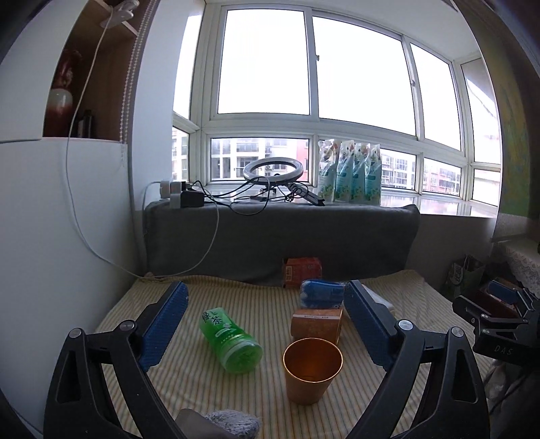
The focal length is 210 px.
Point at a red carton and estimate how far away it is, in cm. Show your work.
Location: (297, 268)
Opposite edges: (283, 273), (321, 272)
Apparent size = √((321 - 283)² + (273 - 272)²) = 38 px
Physical size ≈ 9.3 cm
Depth = focal length · physical size / apparent size = 210 · 9.3 / 38 = 51.4 cm
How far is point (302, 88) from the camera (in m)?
1.129
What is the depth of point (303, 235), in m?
0.533
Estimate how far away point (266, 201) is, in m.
0.574
